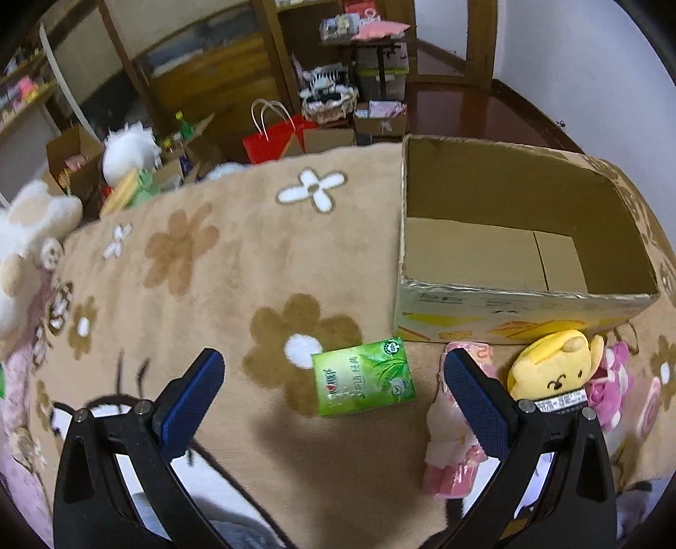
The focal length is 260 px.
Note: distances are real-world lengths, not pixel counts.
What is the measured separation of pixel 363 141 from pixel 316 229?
796mm

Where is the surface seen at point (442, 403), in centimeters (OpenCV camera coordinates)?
(8.4, 9.9, 17.4)

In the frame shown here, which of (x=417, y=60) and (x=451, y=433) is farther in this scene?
(x=417, y=60)

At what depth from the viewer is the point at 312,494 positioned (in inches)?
6.48

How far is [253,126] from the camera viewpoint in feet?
3.819

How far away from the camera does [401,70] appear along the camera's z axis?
106.5 cm

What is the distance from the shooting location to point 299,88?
1.009 metres

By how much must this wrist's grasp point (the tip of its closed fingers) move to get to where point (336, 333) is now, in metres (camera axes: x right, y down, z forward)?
(0.002, 0.018, 0.107)

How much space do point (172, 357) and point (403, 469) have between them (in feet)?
0.858

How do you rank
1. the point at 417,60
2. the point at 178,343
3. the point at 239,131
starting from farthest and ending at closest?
the point at 417,60
the point at 239,131
the point at 178,343

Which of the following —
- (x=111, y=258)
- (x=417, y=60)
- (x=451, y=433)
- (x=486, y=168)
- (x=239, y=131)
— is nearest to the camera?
(x=451, y=433)

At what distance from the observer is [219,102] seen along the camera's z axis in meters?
1.022

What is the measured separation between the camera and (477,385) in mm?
77

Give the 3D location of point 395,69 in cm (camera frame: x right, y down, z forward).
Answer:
(32.7, -111.4, 105.3)

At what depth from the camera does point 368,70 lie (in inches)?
41.48

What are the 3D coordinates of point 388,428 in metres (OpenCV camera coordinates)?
(0.045, 0.127, 0.188)

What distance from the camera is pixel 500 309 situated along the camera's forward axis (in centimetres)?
13.3

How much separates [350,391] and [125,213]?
552mm

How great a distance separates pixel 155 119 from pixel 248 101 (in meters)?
0.516

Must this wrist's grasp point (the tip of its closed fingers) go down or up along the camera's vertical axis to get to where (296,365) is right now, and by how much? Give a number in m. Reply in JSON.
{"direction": "down", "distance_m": 0.046}

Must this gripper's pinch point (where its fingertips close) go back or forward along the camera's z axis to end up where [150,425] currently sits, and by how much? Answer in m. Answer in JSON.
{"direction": "back", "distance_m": 0.075}

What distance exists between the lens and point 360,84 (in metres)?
1.152

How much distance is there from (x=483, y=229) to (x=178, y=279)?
0.378 m

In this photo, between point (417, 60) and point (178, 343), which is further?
point (417, 60)

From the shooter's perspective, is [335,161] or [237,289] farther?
[335,161]

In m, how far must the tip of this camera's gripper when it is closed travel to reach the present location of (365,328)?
0.110

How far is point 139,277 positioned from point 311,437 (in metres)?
0.329
